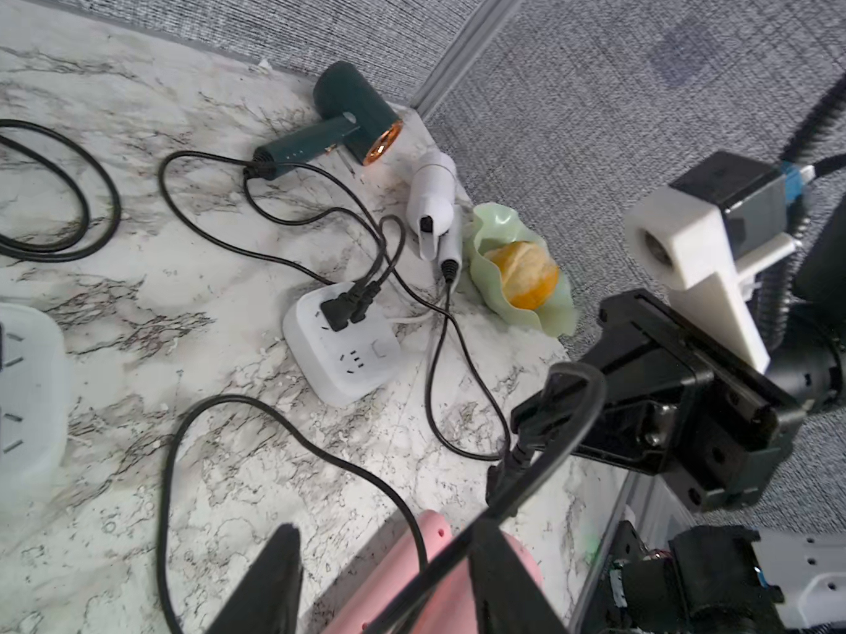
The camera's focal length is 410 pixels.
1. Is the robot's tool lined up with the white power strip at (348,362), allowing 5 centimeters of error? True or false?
False.
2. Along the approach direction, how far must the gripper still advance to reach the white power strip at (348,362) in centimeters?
23.1 centimeters.
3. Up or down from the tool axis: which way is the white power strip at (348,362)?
Down.
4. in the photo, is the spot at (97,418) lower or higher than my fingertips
Higher.
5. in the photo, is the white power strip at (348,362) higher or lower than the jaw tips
Higher.
